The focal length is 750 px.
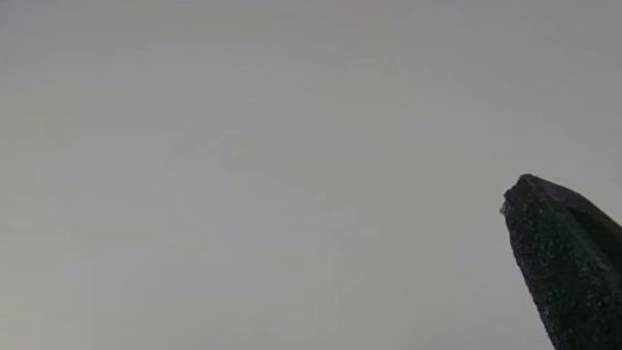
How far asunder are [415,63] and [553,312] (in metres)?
0.319

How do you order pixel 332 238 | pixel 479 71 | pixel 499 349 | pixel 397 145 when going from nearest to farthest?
pixel 499 349, pixel 332 238, pixel 397 145, pixel 479 71

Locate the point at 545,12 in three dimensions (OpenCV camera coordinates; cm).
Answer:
(12.9, -9.1, 47.0)

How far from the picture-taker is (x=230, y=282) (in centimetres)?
28.8

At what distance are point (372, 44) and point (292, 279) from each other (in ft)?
0.620

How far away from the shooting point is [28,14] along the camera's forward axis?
47.2cm

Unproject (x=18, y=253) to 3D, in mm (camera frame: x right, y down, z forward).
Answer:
(-121, 32, 294)

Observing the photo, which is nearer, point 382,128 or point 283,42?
point 382,128

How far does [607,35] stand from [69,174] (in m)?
0.297

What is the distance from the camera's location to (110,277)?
287mm

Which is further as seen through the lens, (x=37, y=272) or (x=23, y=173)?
(x=23, y=173)

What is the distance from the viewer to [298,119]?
0.377 meters

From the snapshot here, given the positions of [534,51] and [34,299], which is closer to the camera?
[34,299]

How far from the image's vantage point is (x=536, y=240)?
0.119 meters

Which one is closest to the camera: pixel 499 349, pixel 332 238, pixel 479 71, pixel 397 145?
pixel 499 349

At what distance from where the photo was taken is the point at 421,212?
1.068 ft

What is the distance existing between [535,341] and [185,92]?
0.695 ft

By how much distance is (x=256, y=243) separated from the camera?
0.306 meters

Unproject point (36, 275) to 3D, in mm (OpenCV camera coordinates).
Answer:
(-109, 40, 285)

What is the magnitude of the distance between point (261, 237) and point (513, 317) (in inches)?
3.83

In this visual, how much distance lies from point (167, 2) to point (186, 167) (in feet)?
0.583

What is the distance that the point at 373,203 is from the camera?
329 millimetres

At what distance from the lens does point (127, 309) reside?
27.4 cm
